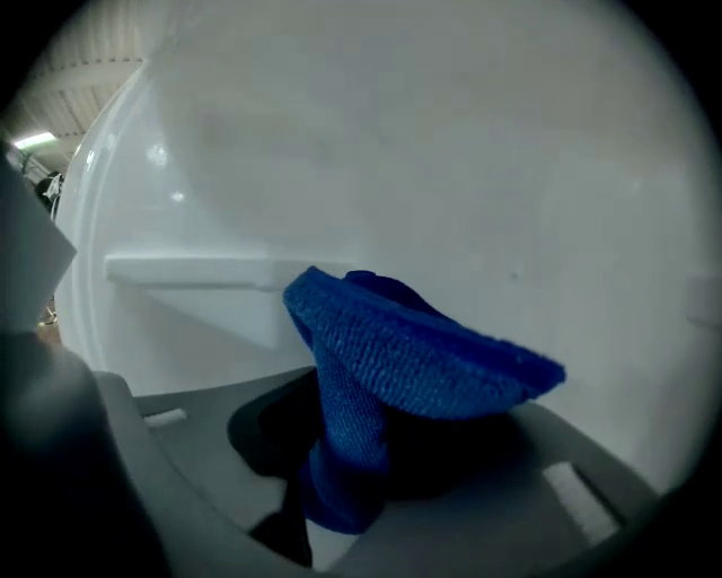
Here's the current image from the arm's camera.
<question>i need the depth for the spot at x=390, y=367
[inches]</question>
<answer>It's 2.5 inches away.</answer>
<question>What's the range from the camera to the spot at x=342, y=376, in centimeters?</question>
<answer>I'd say 7.2 centimeters.</answer>
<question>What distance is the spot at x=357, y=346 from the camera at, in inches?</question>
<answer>2.7 inches from the camera.</answer>
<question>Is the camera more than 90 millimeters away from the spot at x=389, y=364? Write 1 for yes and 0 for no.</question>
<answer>0</answer>
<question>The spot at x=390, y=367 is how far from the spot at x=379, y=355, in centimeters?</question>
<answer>Best guess: 0.7 centimeters.</answer>
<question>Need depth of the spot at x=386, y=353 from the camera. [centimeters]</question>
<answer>Maybe 6.5 centimeters.</answer>
